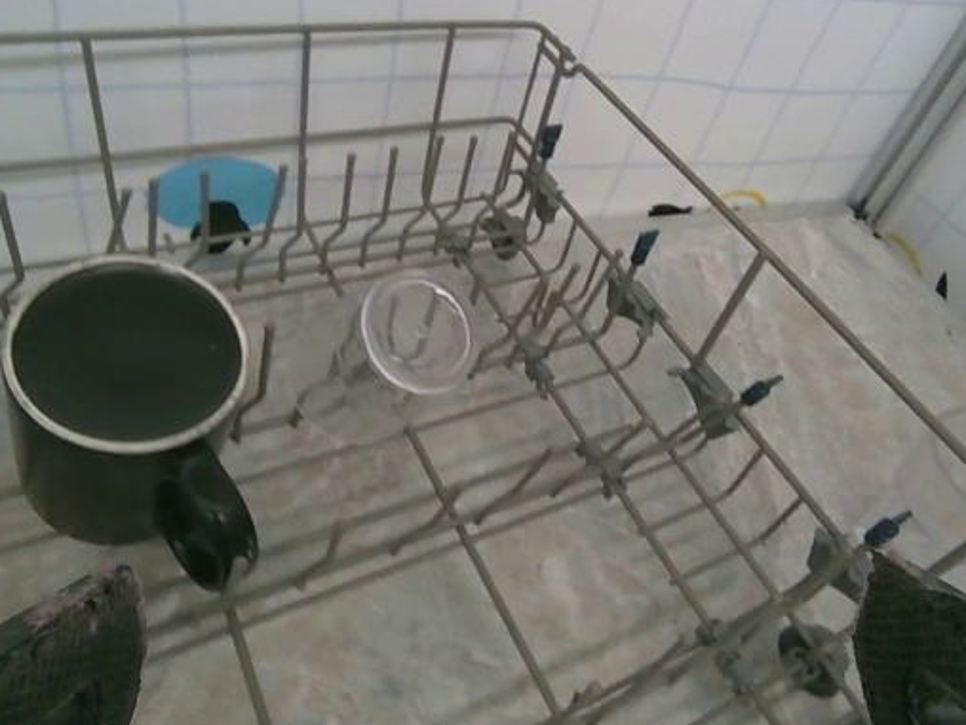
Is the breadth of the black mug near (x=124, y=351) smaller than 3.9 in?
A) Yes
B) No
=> A
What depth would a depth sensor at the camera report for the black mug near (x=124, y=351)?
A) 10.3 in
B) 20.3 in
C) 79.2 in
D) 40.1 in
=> A
